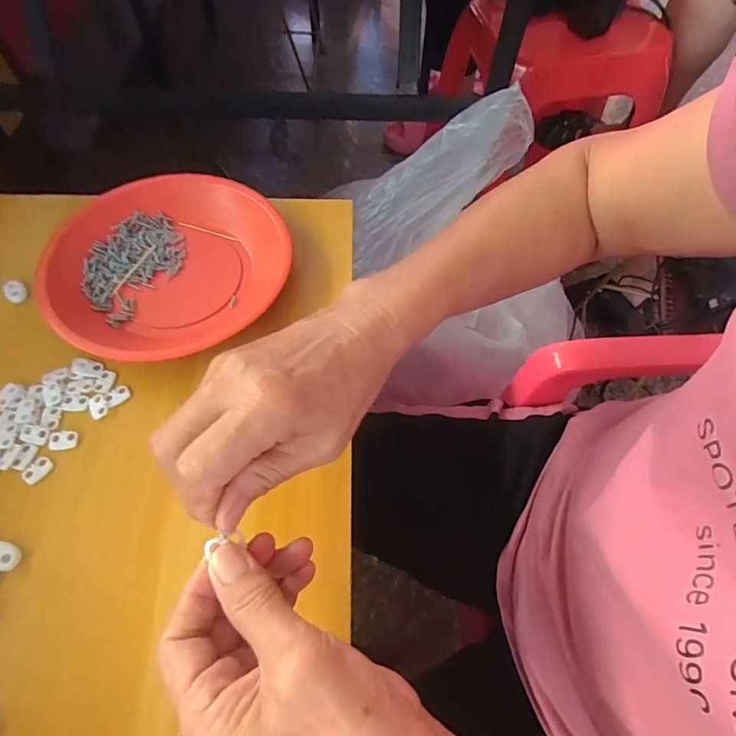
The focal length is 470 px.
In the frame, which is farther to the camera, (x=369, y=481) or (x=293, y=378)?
(x=369, y=481)

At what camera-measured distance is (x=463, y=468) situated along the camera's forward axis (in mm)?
485

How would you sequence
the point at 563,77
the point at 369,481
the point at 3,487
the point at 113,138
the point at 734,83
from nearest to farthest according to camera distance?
1. the point at 734,83
2. the point at 3,487
3. the point at 369,481
4. the point at 563,77
5. the point at 113,138

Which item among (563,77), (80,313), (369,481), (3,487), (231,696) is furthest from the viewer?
(563,77)

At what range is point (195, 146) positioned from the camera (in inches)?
51.63

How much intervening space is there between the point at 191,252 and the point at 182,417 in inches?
9.89

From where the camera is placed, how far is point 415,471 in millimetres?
492

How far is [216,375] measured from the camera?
0.709 feet

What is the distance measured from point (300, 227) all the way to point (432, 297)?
22.0 centimetres

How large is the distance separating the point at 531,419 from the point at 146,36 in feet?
4.354

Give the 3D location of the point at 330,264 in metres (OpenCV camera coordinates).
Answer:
(-0.035, -0.096, 0.438)

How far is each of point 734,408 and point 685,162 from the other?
13.6 cm

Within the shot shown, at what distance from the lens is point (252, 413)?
205 mm

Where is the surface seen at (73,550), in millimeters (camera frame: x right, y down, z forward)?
(-185, 115, 298)

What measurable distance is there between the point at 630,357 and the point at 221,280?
372 mm

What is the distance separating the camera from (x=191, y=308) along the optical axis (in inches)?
15.44

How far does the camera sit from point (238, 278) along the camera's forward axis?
0.408 metres

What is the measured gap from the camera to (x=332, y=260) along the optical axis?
0.440m

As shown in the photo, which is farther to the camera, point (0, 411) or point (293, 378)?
point (0, 411)

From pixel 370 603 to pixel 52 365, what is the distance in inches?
23.95

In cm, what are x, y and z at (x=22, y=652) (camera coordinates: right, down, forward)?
(-19.6, 16.2, 27.0)

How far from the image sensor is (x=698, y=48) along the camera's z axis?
80.9 cm

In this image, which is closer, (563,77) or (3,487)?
(3,487)
